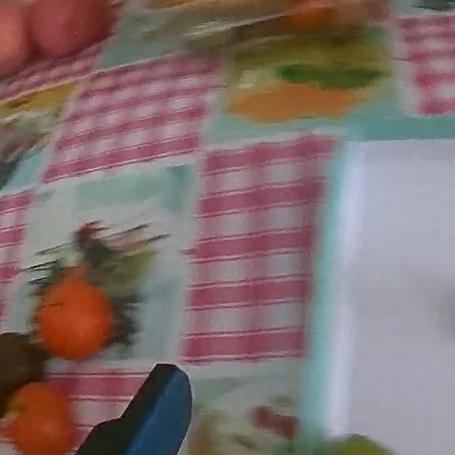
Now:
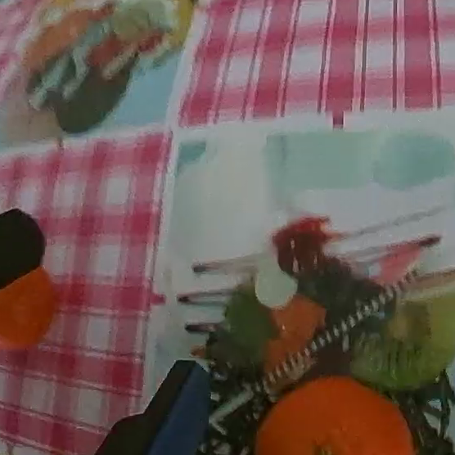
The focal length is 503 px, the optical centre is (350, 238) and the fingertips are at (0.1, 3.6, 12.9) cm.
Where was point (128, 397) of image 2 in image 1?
out of view
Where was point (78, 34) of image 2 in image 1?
out of view
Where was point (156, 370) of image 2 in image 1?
[13, 305]
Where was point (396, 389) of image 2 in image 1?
[116, 298]
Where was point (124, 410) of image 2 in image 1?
out of view
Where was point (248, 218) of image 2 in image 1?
[64, 226]
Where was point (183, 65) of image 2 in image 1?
[47, 152]
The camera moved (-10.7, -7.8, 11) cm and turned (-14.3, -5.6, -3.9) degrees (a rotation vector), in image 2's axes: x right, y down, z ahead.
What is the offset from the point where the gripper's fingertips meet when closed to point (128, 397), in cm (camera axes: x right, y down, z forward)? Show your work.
Match in image 1: out of view, so can't triangulate
Estimated depth ≈ 14.7 cm
Right of the camera ≈ -7.2 cm
Down from the camera ≈ 5.2 cm
Offset = (right, down, depth) - fingertips = (-7.2, 5.2, 14.7) - (0.1, 3.6, 12.9) = (-7.3, 1.6, 1.8) cm
Between the fingers? no
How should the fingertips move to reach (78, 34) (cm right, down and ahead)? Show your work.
Match in image 1: out of view, so can't triangulate
Estimated depth ≈ 20.6 cm
Right of the camera ≈ -13.3 cm
Down from the camera ≈ -10.0 cm
Offset = (right, down, depth) - fingertips = (-13.3, -10.0, 20.6) - (0.1, 3.6, 12.9) = (-13.4, -13.6, 7.7) cm
Between the fingers? no
